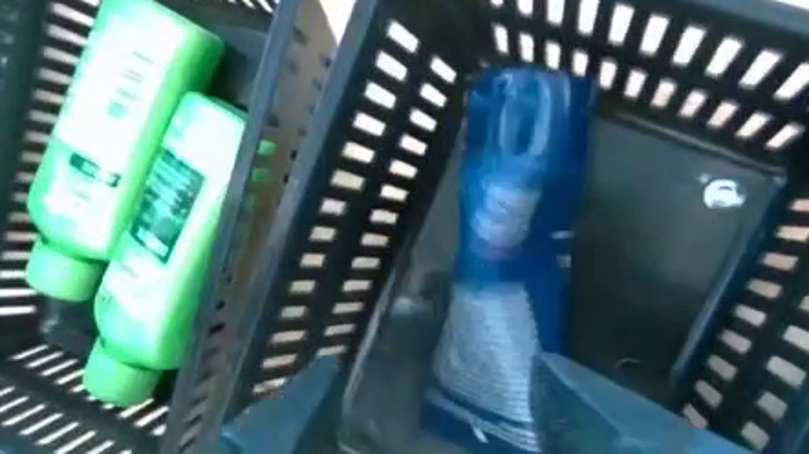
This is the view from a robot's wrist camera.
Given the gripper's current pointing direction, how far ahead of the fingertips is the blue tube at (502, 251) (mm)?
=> 39
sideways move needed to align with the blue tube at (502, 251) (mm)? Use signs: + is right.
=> 15
